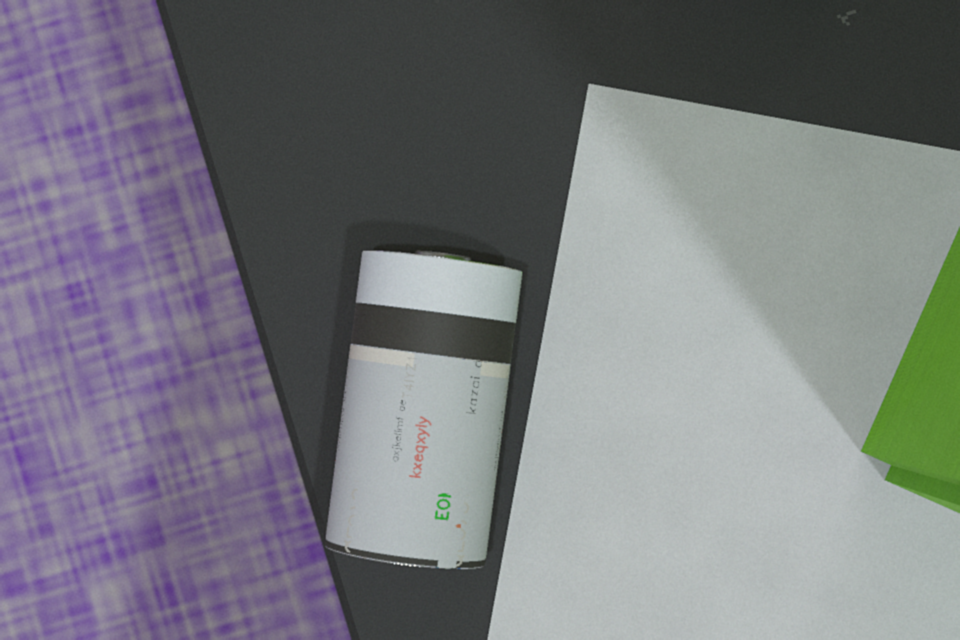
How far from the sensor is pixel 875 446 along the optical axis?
41.0 centimetres

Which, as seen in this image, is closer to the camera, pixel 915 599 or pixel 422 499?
pixel 422 499

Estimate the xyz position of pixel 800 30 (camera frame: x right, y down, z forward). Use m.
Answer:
(0.068, -0.062, 0.424)

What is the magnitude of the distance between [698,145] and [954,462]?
107mm

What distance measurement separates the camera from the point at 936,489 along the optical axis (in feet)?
1.233

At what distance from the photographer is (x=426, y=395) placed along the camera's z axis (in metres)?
0.390

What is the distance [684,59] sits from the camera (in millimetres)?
424

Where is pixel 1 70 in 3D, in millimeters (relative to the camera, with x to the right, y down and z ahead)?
(-271, -141, 1123)

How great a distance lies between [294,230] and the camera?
42.3 cm

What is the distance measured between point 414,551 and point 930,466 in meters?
0.101

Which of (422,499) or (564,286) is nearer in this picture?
(422,499)

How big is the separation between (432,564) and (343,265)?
0.071 m

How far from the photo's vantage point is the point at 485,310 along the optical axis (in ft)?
1.290

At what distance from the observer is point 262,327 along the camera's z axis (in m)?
0.423

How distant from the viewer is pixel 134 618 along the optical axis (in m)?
1.120

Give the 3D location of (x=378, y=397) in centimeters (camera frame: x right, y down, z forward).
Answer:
(-2.0, 1.5, 39.2)

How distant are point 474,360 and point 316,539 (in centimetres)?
74.2

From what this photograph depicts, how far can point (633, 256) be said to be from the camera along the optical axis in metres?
0.422

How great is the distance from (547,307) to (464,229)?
0.96 inches

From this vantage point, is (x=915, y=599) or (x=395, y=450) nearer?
(x=395, y=450)

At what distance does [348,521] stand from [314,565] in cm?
73.5
